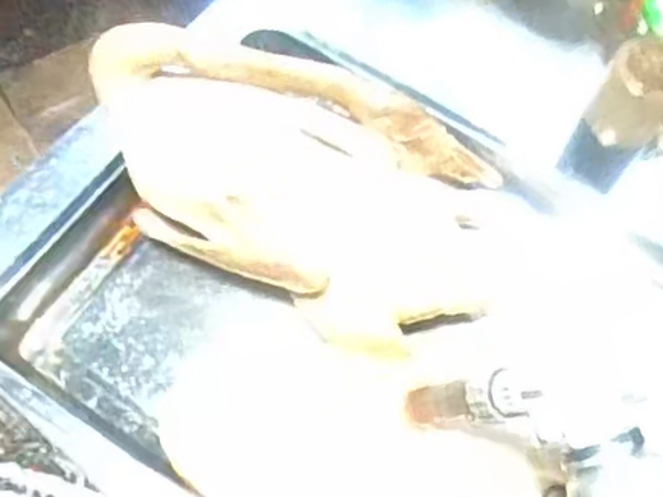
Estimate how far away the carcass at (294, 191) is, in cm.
67.7
